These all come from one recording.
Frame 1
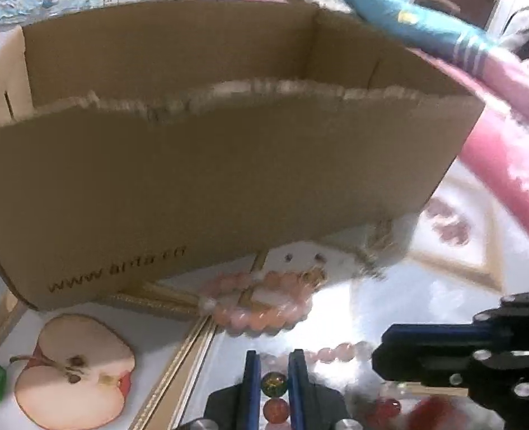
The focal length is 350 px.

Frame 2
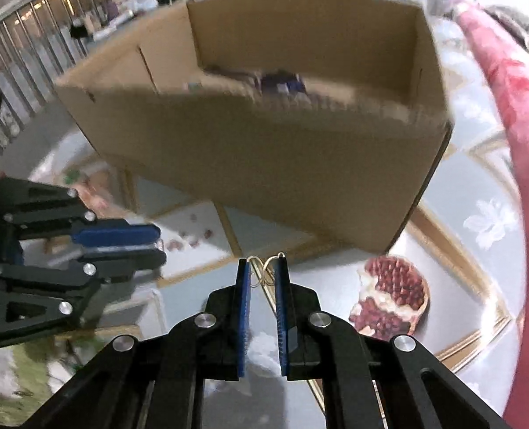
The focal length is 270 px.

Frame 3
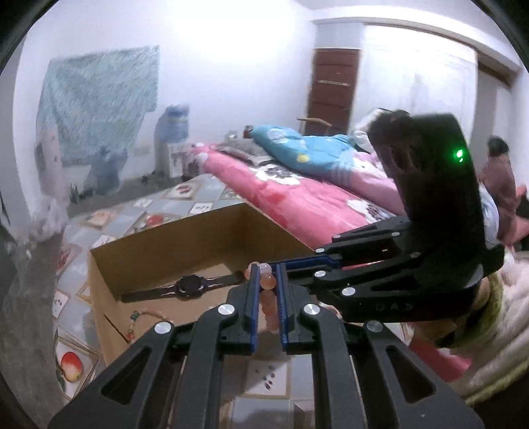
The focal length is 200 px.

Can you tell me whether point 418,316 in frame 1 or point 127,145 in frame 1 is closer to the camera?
point 127,145 in frame 1
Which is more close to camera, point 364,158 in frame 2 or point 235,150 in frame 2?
point 364,158 in frame 2
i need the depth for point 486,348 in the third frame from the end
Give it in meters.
about 0.112 meters
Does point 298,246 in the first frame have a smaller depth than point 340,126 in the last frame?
yes
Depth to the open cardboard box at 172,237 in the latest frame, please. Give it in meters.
about 0.316 meters
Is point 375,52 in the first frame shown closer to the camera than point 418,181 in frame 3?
no
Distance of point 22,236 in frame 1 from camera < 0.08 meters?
no
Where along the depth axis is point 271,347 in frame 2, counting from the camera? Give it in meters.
about 0.162 meters
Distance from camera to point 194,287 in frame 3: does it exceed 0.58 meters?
no
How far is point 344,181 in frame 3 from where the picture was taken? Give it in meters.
about 0.740 meters
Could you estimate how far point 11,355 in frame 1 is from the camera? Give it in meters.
about 0.143 meters
